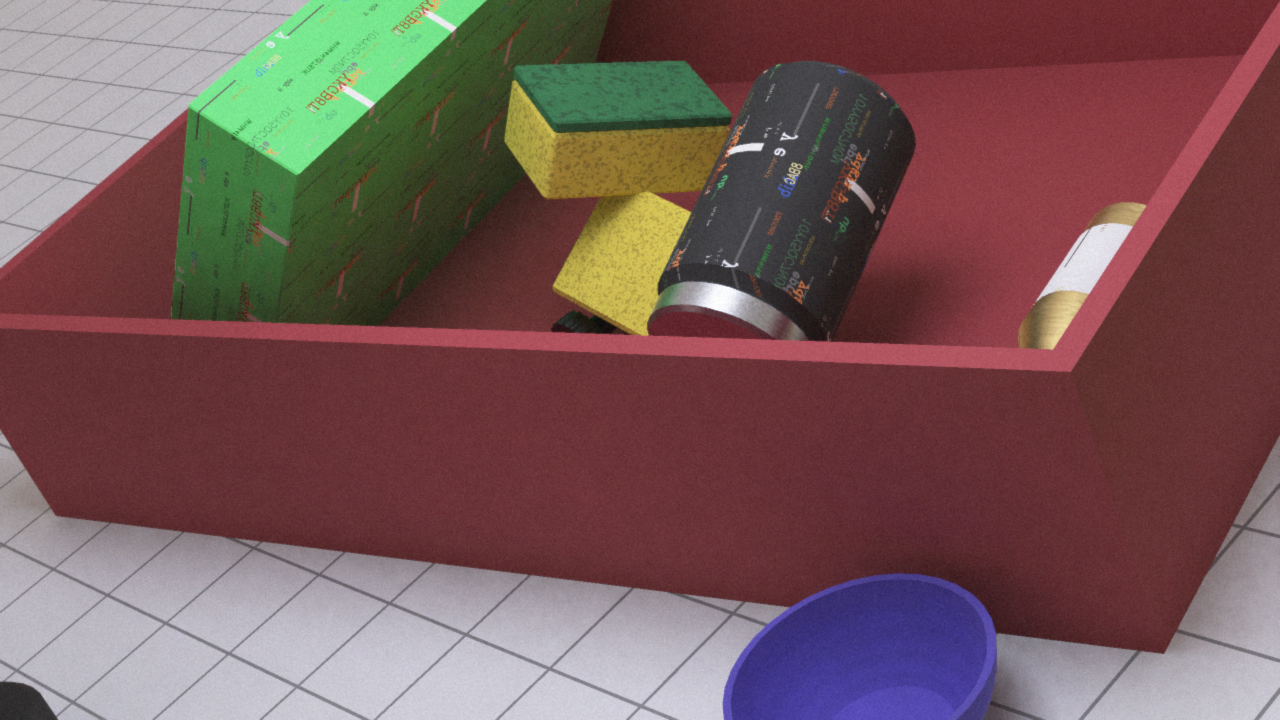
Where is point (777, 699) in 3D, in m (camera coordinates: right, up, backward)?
(0.048, -0.118, -0.771)

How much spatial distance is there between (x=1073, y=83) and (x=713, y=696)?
42.1 centimetres

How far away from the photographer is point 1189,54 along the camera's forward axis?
1.065m

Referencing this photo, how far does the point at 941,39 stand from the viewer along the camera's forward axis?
3.736 ft

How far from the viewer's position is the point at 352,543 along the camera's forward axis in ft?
3.217

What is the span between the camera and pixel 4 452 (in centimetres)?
119.9

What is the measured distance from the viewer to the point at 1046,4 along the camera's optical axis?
3.579 ft

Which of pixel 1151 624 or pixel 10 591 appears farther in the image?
pixel 10 591

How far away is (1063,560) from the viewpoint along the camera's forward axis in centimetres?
74.2

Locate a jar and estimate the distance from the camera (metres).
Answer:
(788, 209), 0.876 metres

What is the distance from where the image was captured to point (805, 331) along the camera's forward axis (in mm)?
873

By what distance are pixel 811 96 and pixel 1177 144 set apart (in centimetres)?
20.2

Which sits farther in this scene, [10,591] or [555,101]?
[10,591]

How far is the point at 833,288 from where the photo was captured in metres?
0.879

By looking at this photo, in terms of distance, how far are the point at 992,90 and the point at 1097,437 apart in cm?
44.3

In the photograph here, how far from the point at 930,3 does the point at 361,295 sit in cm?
32.4

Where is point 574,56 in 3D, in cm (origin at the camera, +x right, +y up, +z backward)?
(-3.5, 16.3, -119.3)

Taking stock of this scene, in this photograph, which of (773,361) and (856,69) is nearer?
(773,361)
